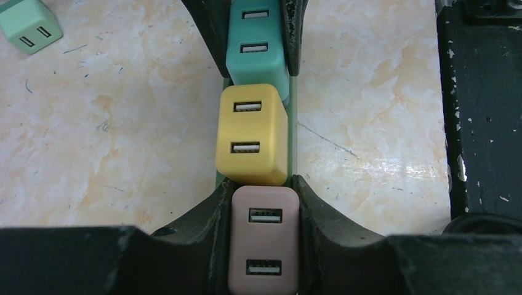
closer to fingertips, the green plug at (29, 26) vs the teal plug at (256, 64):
teal plug
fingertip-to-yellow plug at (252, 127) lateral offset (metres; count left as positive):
0.005
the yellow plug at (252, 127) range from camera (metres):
0.109
